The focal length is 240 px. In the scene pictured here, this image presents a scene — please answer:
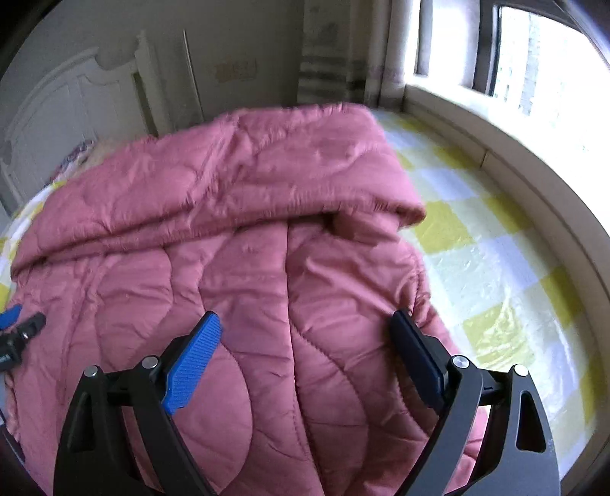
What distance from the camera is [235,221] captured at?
0.146 m

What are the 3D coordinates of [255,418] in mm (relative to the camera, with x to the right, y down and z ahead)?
(-21, 70, 80)

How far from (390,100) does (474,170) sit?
24.9 cm

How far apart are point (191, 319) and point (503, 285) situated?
224 mm

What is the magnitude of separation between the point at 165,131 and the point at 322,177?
43.76 inches

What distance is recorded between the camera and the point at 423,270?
0.120 meters

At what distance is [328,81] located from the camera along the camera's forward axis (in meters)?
0.623

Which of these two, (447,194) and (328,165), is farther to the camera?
(447,194)

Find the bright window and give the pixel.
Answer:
[534, 61]

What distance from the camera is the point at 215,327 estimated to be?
0.102m

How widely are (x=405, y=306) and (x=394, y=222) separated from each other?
0.185 feet

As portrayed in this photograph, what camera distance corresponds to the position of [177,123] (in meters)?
0.869

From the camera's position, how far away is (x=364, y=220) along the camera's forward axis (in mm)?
134

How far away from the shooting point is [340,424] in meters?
0.079

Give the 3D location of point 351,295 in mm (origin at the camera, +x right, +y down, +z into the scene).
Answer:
(23, 21, 112)

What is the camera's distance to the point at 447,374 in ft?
0.206

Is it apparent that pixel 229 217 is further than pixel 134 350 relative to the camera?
Yes

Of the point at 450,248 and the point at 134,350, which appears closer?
the point at 134,350
